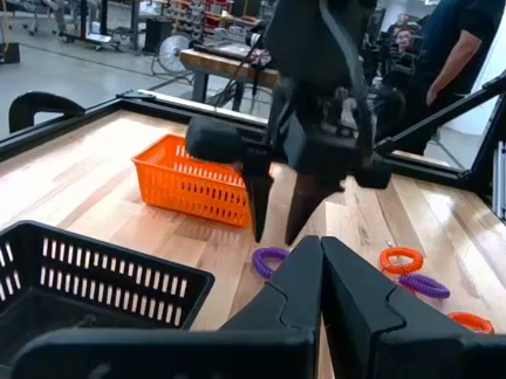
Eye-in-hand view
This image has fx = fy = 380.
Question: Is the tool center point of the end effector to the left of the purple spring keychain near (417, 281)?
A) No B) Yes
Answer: B)

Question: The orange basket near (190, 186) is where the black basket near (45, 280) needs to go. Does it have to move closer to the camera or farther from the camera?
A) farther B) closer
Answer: A)

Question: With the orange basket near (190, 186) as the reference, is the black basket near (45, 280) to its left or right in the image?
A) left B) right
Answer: A)

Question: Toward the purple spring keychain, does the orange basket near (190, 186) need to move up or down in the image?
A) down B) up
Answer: A)

